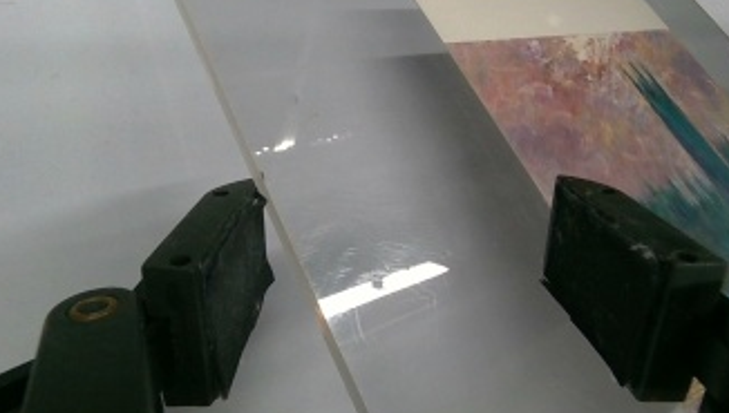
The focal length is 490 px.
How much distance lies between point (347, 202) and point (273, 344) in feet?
0.15

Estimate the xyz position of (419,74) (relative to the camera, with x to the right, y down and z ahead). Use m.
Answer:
(0.019, -0.047, 0.172)

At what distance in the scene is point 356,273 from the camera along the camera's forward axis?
13.4cm

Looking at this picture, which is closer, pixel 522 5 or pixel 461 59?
pixel 461 59

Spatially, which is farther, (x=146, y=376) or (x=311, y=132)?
(x=311, y=132)

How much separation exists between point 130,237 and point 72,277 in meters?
0.01

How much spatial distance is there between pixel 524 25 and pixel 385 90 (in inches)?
1.98

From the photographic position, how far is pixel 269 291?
0.12 meters

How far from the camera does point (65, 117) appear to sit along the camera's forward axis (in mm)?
115

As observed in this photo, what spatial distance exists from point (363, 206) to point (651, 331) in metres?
0.09

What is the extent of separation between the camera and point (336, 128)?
148 mm

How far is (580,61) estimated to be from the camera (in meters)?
0.16

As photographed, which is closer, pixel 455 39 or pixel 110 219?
pixel 110 219

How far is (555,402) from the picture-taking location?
0.466 feet

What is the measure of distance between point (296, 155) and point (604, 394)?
12.4 cm

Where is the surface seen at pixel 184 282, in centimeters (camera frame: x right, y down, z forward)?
(-2.5, 1.0, 6.7)

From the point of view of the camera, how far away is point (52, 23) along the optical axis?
12.1cm

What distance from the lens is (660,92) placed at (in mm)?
173

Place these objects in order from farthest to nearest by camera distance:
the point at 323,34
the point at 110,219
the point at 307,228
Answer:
1. the point at 323,34
2. the point at 307,228
3. the point at 110,219

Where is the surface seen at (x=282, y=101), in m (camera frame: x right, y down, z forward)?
(-0.024, -0.031, 0.143)

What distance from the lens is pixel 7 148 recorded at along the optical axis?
0.352 feet

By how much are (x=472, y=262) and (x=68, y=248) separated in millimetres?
108

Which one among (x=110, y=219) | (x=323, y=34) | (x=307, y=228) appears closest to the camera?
(x=110, y=219)
